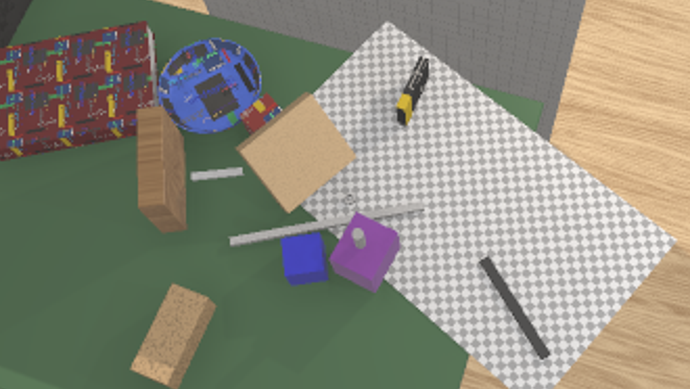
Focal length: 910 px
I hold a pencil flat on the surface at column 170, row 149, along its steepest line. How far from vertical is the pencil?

2°.

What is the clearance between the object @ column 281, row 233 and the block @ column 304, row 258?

16 mm.

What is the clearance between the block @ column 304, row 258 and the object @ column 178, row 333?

91 mm.

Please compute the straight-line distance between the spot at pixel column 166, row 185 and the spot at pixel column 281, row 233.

149 mm.

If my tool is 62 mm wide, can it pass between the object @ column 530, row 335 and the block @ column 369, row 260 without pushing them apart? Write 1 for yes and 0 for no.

1

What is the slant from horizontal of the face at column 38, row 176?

0°.

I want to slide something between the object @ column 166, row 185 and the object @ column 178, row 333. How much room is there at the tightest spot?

77 mm.

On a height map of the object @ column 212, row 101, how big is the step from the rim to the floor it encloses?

20 mm.

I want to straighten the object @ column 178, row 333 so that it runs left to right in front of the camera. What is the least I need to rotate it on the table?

67°.

